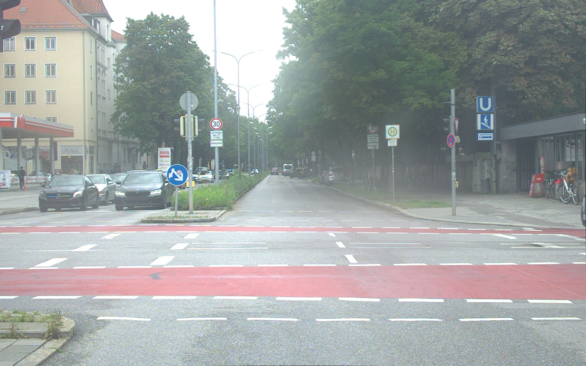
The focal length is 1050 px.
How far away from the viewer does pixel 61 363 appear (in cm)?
801

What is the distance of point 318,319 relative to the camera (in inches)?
414

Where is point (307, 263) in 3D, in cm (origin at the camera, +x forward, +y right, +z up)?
(1636, 25, -132)

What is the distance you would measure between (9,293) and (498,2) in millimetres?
36256

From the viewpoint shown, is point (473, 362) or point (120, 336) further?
point (120, 336)

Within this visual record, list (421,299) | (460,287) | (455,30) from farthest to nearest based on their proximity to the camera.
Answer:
1. (455,30)
2. (460,287)
3. (421,299)

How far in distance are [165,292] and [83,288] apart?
48.9 inches

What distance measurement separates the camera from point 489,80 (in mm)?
55610

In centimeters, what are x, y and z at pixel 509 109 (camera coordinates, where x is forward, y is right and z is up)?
(4784, 1000, 317)

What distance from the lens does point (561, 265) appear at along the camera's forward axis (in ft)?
52.7

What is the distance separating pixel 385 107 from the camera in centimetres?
4682

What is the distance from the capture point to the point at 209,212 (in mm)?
33788

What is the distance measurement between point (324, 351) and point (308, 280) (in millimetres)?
5161

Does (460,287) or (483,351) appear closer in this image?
(483,351)

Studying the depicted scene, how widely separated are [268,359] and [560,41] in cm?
3973

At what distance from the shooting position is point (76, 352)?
8.55 metres

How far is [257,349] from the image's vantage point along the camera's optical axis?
28.5 ft

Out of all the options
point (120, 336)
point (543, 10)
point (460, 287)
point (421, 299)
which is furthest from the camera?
point (543, 10)

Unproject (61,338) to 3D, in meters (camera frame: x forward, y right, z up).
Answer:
(8.81, -1.94, -1.33)

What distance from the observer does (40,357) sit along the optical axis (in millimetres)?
8119

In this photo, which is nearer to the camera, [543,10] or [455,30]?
[543,10]

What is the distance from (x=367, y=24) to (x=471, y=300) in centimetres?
3555

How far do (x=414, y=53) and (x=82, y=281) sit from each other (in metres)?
34.8
